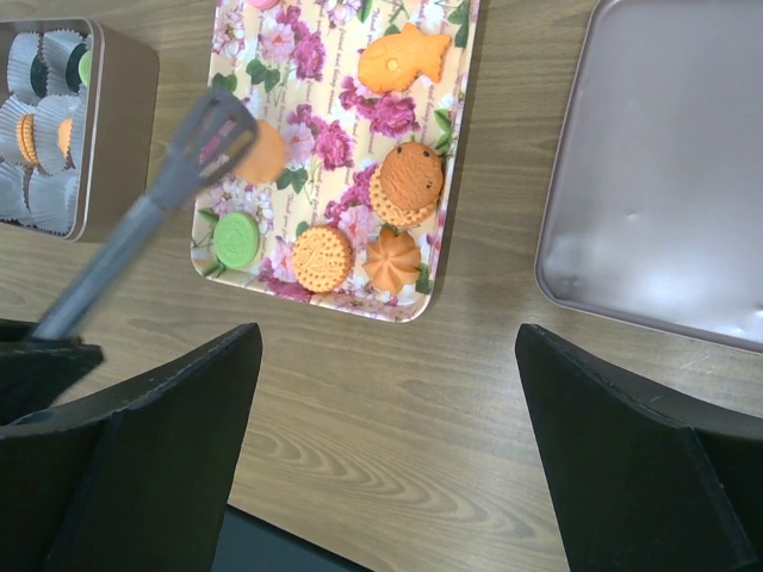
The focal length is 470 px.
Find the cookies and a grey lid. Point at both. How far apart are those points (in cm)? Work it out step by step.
Cookies: at (322, 256), depth ≈ 33.0 cm
Grey lid: at (668, 179), depth ≈ 24.9 cm
Difference across the image ≈ 20.1 cm
Depth difference = 33.0 - 24.9 = 8.1 cm
Straight-line distance = sqrt(difference across the image^2 + depth difference^2) = sqrt(20.1^2 + 8.1^2) = 21.7 cm
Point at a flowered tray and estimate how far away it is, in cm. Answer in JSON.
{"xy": [304, 54], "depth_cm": 33.9}
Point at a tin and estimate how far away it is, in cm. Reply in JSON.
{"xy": [119, 131], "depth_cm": 39.2}
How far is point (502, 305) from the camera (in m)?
0.293
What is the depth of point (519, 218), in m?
0.286
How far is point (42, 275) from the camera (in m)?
0.499
